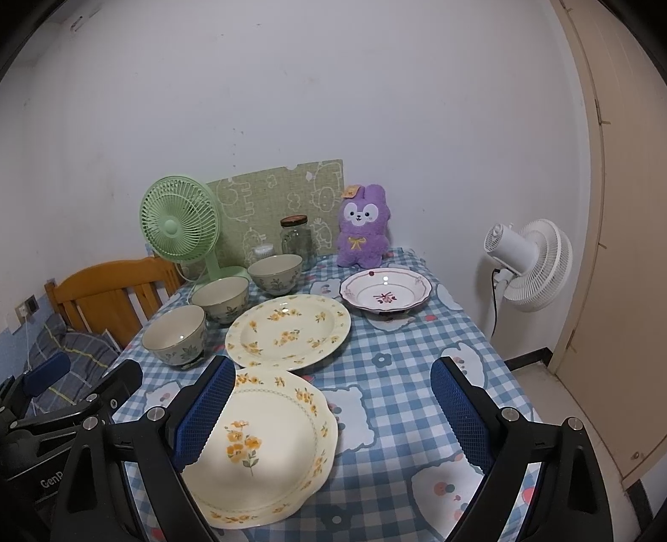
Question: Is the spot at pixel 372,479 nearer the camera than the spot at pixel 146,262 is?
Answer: Yep.

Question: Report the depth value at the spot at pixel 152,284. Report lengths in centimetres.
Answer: 76.2 cm.

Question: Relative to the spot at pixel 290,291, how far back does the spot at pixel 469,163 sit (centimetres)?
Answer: 9.0 cm.

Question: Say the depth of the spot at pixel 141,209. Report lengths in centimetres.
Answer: 48.4 cm.

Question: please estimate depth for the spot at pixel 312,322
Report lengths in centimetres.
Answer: 45.1 cm.

